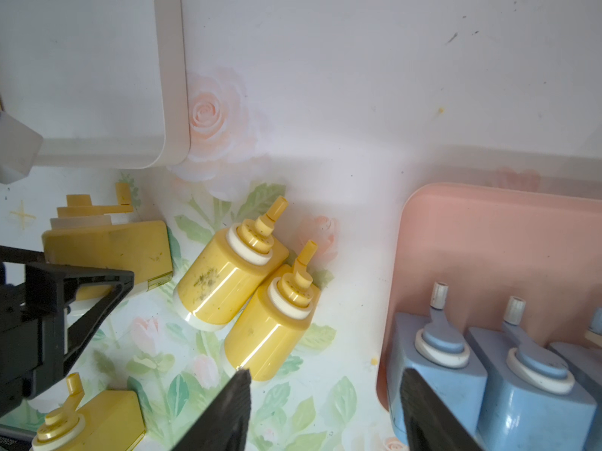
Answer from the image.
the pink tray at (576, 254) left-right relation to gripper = right
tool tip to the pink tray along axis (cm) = 12
